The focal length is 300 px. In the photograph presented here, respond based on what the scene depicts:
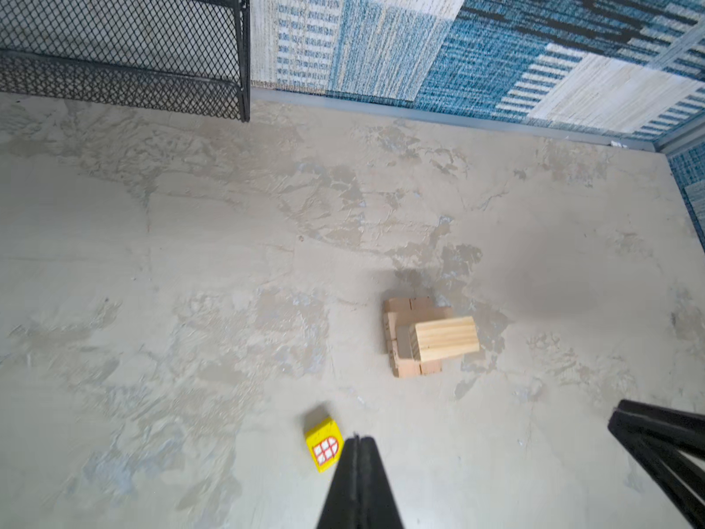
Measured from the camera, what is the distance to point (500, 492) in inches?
12.27

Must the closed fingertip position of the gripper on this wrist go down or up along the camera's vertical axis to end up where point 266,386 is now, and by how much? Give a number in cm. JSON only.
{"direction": "down", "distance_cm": 5.8}

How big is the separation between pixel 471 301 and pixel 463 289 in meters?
0.016

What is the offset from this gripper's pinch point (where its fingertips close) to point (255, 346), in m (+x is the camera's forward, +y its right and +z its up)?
(0.193, -0.095, -0.025)

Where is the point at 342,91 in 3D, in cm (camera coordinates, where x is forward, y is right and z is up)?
(40.2, -1.4, 22.4)

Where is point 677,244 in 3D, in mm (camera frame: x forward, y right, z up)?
(489, 556, 32)

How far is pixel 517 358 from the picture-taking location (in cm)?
35.6

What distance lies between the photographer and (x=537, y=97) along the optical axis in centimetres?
45.0

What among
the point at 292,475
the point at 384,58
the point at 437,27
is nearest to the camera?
the point at 292,475

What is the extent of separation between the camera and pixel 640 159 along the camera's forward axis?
525 mm

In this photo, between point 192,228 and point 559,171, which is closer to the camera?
point 192,228

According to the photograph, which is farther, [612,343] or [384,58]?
[612,343]

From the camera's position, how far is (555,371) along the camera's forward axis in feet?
1.198

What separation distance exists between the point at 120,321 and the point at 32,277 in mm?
78

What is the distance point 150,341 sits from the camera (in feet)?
0.884

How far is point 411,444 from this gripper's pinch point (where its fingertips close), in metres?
0.246

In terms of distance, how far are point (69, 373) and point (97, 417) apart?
4.1 centimetres

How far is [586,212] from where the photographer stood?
0.453m

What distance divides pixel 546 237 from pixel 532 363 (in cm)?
17.1

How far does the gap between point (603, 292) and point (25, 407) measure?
2.114 ft

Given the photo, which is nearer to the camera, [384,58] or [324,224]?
[324,224]

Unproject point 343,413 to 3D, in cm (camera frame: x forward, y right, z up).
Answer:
(29.3, -0.9, -13.5)

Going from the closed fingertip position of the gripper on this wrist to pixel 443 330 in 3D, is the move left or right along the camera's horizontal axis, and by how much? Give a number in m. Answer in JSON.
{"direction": "right", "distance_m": 0.077}

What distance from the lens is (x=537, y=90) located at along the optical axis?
0.438 metres

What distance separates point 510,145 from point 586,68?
135 mm

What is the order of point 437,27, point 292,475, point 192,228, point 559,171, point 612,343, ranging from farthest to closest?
point 559,171 → point 612,343 → point 437,27 → point 192,228 → point 292,475

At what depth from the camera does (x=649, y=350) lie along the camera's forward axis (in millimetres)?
413
